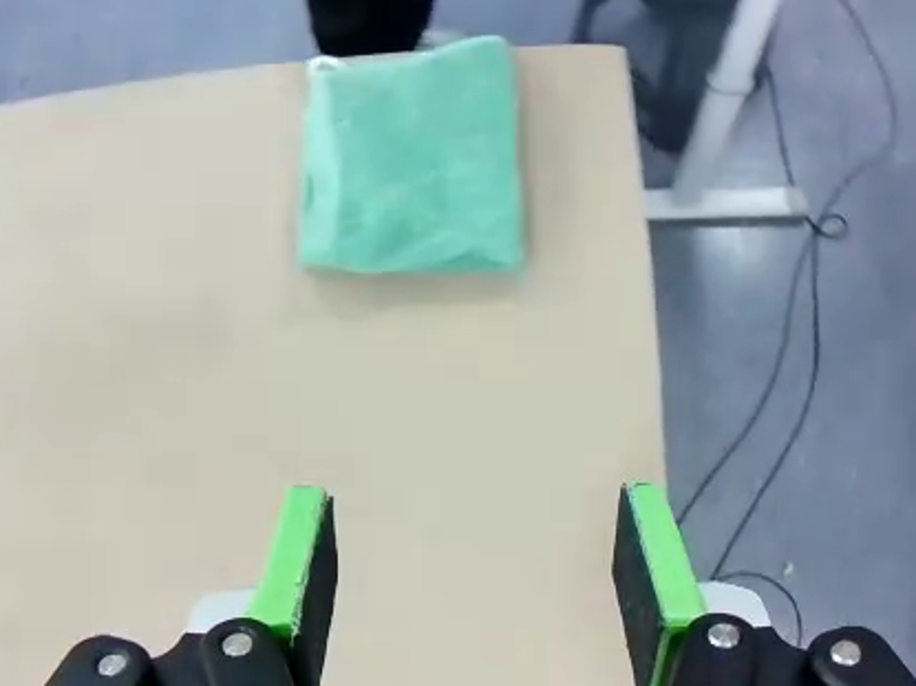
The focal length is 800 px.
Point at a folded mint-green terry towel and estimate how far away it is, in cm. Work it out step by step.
Position in the image: (411, 157)
Endpoints: (302, 160), (518, 153)
Size in the image = √((518 - 302)² + (160 - 153)²) = 216 px
True size ≈ 16.7 cm
Depth = focal length · true size / size in the image = 800 · 16.7 / 216 = 61.9 cm
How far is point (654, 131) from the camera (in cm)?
150.8
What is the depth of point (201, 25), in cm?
177.4
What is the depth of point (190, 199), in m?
0.624
